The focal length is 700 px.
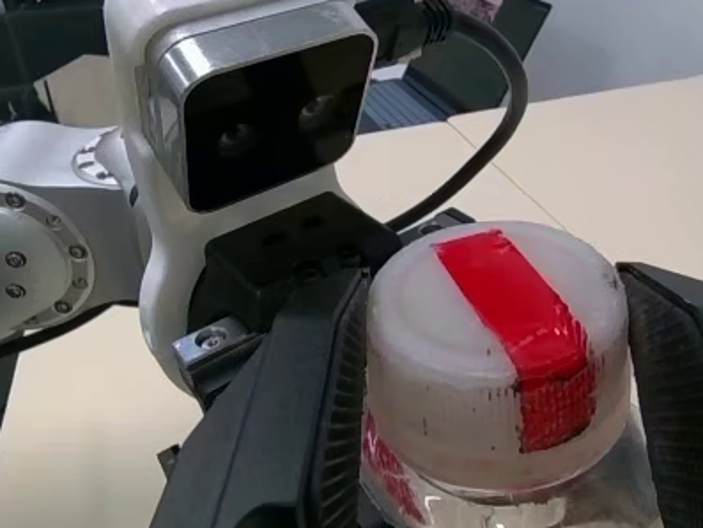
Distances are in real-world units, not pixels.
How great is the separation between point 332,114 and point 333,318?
0.08m

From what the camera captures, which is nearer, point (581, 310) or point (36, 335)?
point (581, 310)

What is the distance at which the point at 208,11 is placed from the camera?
128mm

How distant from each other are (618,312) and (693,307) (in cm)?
1.4

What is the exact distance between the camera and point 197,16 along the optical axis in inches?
5.01

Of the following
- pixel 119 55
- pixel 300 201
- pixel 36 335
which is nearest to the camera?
pixel 119 55

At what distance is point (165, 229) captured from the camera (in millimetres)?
171

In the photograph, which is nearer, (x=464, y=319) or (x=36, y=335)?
(x=464, y=319)

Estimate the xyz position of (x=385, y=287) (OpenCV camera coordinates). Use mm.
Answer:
(5, 3, 103)

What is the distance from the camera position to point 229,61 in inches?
4.79

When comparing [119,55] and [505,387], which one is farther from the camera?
[119,55]

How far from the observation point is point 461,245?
0.11 metres

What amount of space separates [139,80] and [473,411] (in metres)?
0.09

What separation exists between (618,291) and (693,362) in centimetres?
2.0

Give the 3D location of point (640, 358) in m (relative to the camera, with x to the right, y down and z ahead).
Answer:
(0.035, 0.012, 0.084)

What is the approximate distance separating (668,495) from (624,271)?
1.11 inches

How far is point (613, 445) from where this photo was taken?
94 mm

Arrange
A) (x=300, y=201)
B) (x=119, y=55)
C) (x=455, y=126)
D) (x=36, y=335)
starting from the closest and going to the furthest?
(x=119, y=55) → (x=300, y=201) → (x=36, y=335) → (x=455, y=126)

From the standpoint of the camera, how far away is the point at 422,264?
10.5cm

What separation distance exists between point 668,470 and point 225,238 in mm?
122

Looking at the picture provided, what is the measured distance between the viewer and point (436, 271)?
0.10m

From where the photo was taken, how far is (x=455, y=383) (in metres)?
0.09

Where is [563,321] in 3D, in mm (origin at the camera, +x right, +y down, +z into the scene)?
(27, 7, 88)
